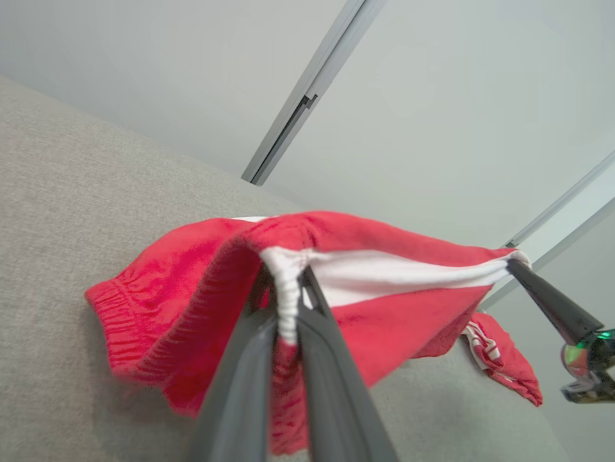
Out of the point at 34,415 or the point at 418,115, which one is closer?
the point at 34,415

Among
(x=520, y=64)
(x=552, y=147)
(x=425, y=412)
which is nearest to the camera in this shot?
(x=425, y=412)

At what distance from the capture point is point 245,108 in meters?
0.708

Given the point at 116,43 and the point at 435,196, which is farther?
the point at 435,196

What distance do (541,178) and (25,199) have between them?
4.443 feet

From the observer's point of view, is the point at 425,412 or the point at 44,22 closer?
the point at 425,412

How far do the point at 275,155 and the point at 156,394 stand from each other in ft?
2.293

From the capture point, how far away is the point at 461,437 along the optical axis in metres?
0.330

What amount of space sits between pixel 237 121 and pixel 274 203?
0.337m

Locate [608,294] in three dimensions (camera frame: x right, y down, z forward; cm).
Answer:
(92.1, 19.3, 95.8)

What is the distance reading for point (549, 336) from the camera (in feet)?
3.371

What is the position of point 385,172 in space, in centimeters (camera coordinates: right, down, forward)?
(22.6, -16.8, 92.9)

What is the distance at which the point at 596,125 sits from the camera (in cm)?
102.1

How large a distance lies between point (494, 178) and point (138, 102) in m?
1.045

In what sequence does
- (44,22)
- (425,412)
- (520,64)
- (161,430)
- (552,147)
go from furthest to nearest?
(552,147), (520,64), (44,22), (425,412), (161,430)

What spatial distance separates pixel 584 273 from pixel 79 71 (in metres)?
1.482

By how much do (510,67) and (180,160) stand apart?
87.2 cm

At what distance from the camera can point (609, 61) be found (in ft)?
2.933

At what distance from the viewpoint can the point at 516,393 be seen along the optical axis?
50.9cm

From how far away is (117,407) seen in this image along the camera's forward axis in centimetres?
15.7

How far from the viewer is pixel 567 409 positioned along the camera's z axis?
2.955ft

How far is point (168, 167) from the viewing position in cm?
36.8

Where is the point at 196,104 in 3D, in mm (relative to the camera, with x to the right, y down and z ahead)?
(-239, -272, 672)
